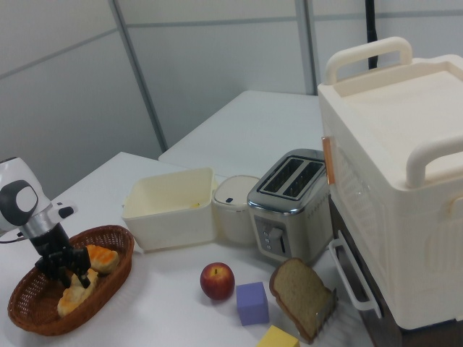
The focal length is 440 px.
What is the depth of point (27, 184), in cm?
93.1
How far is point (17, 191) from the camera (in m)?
0.890
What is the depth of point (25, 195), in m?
0.910
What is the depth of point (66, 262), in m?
1.041
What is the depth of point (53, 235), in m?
1.009
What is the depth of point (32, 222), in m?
0.973
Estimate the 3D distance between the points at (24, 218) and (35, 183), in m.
0.110
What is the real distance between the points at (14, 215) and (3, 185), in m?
0.069
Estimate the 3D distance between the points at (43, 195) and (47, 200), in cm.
1.5
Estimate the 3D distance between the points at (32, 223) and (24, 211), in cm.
9.0
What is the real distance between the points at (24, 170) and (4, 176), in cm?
5.4
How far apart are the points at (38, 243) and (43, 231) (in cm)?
3.7
